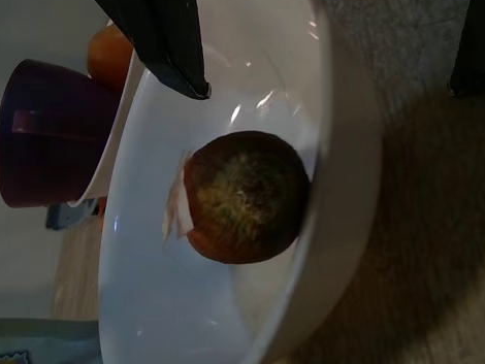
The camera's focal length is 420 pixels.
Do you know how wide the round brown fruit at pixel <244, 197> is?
about 2.4 cm
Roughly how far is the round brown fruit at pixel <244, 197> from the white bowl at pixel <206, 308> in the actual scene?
about 10.2 cm
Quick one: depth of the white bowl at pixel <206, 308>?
about 16.0 cm
